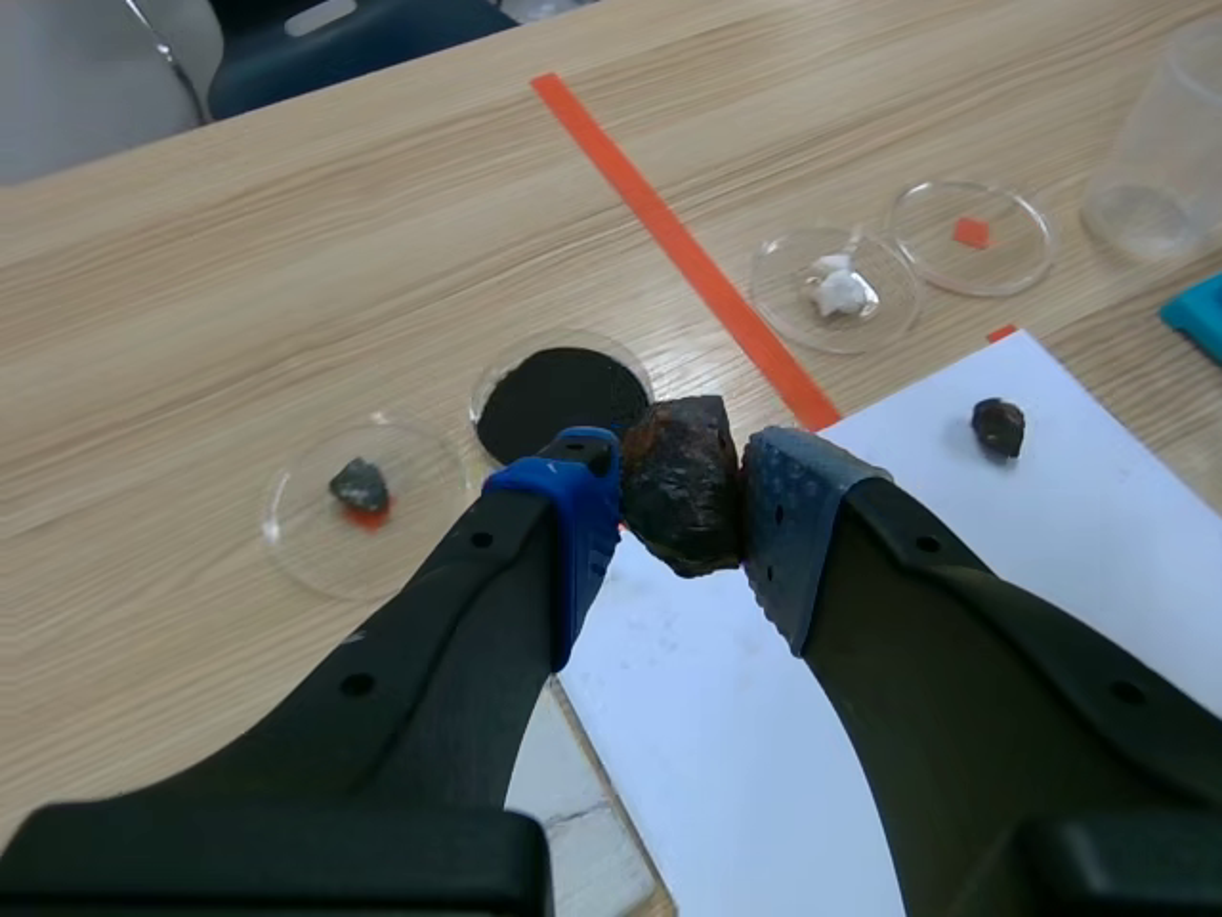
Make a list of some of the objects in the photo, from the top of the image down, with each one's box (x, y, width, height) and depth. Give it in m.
1. dark blue chair: [208, 0, 309, 120], 1.002 m
2. clear plastic cup: [1083, 17, 139, 241], 0.391 m
3. orange tape strip: [531, 73, 311, 357], 0.371 m
4. clear petri dish: [888, 180, 166, 116], 0.430 m
5. clear petri dish: [750, 225, 172, 128], 0.391 m
6. white chunk: [813, 254, 39, 21], 0.404 m
7. white chunk: [811, 269, 56, 48], 0.391 m
8. clear petri dish: [470, 329, 185, 139], 0.376 m
9. white paper sheet: [561, 332, 661, 585], 0.283 m
10. black powder: [475, 348, 174, 116], 0.374 m
11. small black rock: [972, 397, 53, 61], 0.347 m
12. clear petri dish: [262, 415, 208, 185], 0.334 m
13. small black rock: [328, 457, 62, 57], 0.331 m

